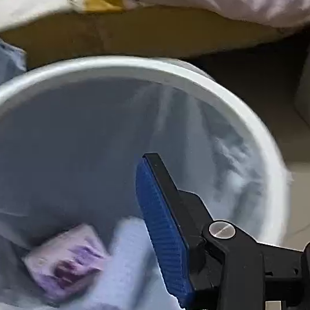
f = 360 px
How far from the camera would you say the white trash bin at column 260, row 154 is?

244 millimeters

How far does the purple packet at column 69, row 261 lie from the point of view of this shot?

306 millimeters

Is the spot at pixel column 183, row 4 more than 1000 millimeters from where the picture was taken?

no

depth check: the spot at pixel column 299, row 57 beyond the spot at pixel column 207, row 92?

yes

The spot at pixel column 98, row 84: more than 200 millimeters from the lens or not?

yes

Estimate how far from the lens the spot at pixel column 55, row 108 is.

300 millimeters

